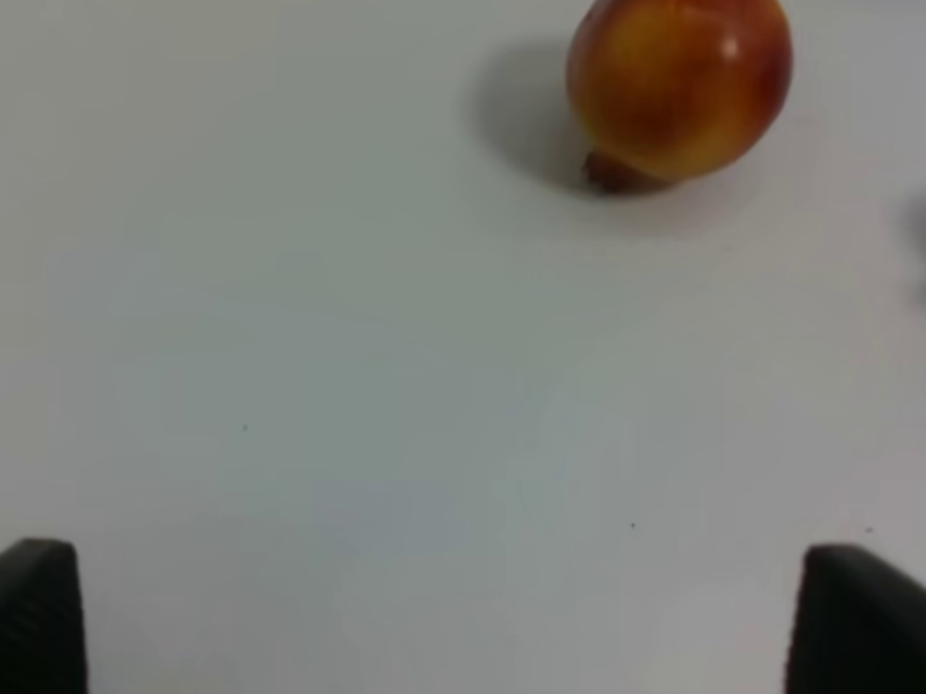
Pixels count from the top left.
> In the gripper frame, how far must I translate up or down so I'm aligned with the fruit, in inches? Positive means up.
0.8
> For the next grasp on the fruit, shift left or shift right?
right
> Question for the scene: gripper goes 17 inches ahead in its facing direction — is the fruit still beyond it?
no
